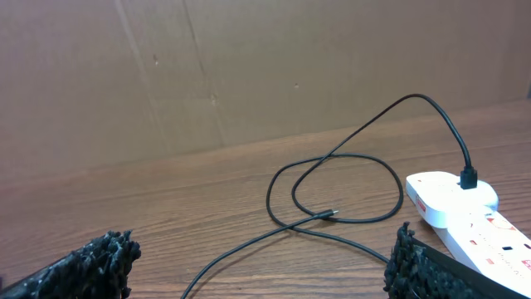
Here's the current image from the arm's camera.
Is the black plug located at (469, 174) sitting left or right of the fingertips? From what I can see, right.
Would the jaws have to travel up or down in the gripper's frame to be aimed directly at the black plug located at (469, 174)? Shift down.
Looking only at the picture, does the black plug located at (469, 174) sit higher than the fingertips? Yes.
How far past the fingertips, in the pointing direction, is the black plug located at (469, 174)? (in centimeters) 16.6 cm ahead.
